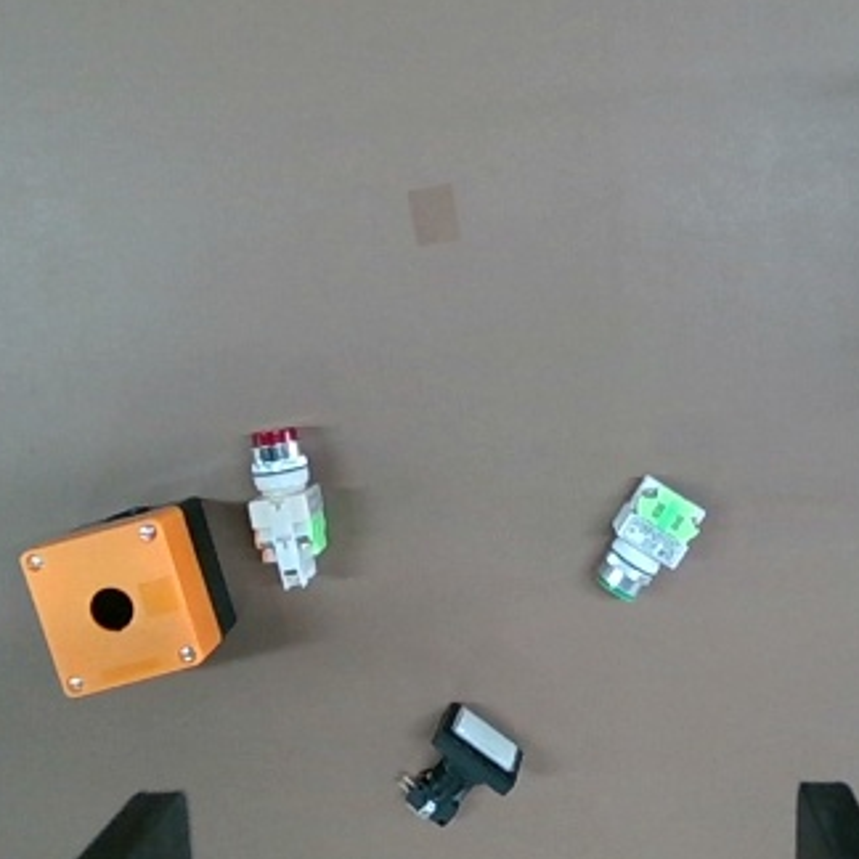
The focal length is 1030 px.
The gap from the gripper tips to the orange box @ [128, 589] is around 0.40 meters.
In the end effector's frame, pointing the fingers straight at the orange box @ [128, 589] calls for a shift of 0.21 meters to the left and 0.05 meters down.
